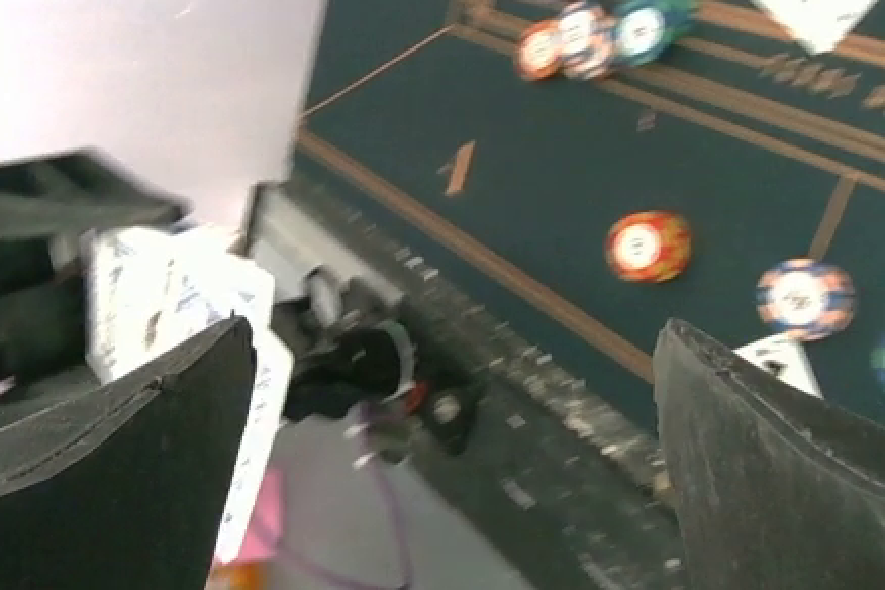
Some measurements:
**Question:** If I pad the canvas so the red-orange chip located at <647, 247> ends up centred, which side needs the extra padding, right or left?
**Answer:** right

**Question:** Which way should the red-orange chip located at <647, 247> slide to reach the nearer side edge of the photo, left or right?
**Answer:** right

